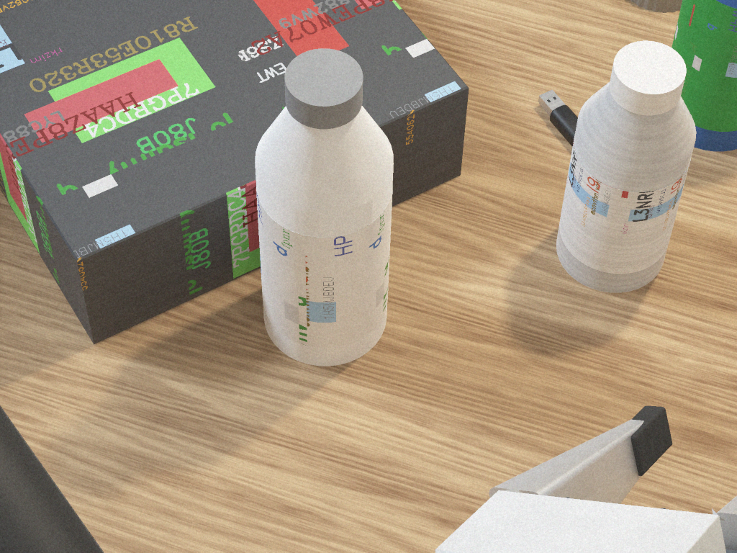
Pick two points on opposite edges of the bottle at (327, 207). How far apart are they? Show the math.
True size: about 5.5 cm
Edges: (257, 207), (391, 207)
Size in the image = 391 - 257 = 134 px
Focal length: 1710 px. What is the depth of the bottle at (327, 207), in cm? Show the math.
Distance = focal length * true size / size in the image = 1710 * 5.5 / 134 = 70.2 cm
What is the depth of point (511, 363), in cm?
76.6
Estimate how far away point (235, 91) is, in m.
0.774
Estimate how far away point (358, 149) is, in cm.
66.8
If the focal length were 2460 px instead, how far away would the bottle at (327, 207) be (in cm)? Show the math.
Distance = focal length * true size / size in the image = 2460 * 5.5 / 134 = 101.0 cm
